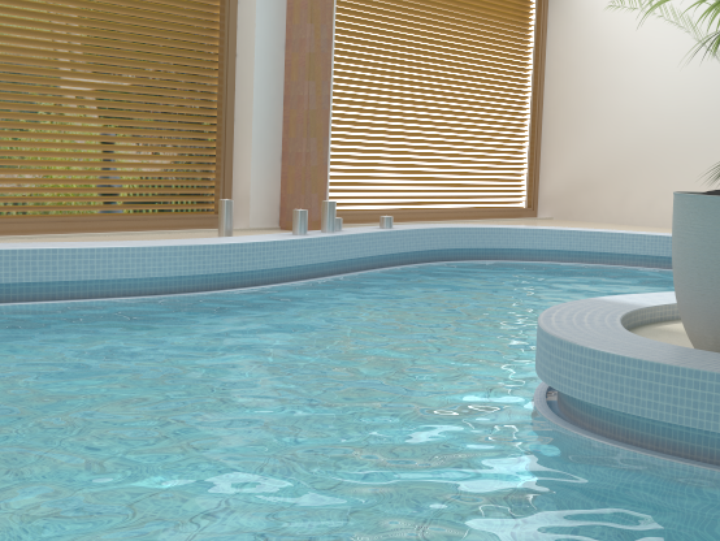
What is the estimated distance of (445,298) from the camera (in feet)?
26.5

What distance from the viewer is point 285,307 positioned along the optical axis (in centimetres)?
735

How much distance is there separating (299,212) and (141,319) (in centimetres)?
244

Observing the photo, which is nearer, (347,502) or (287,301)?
(347,502)

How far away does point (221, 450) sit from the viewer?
3.88 m

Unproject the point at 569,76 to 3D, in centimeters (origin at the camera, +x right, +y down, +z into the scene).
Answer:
(261, -242, 1415)

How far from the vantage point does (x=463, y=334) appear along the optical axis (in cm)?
648

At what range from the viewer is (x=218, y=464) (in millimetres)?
3705

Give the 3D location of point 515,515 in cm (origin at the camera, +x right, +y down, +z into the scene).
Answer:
(44, 69, 324)

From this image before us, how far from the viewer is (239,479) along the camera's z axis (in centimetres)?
355

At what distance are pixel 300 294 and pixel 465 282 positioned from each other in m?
1.67

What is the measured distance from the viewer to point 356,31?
38.9ft

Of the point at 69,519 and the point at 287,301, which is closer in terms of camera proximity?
the point at 69,519

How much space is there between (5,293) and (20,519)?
13.8 ft

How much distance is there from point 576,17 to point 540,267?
4686 millimetres

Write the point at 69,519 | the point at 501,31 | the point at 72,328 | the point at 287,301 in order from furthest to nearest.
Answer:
the point at 501,31 > the point at 287,301 > the point at 72,328 > the point at 69,519

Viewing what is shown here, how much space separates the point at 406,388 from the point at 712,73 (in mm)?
9306

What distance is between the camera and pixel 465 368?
17.9ft

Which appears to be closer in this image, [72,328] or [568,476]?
[568,476]

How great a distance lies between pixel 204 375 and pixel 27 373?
2.39 ft

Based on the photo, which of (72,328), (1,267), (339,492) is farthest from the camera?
(1,267)

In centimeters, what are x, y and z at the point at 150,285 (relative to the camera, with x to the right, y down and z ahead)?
(-136, 10, 769)

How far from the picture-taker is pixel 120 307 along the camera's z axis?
7.10 meters
